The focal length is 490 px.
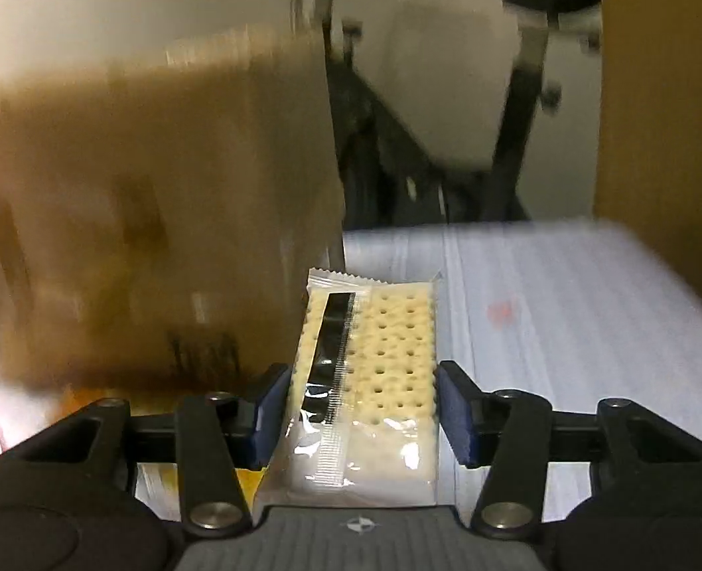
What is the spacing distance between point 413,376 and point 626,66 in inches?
21.03

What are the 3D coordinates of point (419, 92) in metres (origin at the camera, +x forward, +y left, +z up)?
(1.393, -0.202, 0.571)

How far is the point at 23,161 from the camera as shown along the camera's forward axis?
0.23 meters

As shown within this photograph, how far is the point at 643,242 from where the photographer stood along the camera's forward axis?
0.54m

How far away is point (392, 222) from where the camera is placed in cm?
107.4

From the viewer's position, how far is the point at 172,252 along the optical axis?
0.824ft

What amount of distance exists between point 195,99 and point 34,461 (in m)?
0.18

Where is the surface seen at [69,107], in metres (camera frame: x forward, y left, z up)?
(0.214, 0.146, 0.088)

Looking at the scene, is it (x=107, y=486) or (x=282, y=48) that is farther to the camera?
(x=282, y=48)

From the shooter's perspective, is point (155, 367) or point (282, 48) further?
point (155, 367)

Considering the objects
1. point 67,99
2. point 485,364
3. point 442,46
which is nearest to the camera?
point 67,99

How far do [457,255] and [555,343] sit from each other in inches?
6.54

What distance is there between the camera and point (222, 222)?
0.24m

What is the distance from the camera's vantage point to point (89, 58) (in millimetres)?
1124

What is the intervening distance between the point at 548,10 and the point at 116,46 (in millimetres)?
1119

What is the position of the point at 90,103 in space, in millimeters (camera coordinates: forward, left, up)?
(212, 131, 88)

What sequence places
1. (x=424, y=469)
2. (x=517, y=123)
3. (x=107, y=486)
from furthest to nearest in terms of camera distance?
(x=517, y=123), (x=424, y=469), (x=107, y=486)

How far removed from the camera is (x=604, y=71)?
0.51m

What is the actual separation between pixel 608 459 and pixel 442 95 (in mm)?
1408

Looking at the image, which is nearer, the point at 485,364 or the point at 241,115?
the point at 241,115

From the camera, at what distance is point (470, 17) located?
3.839ft

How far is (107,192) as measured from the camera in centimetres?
23.7
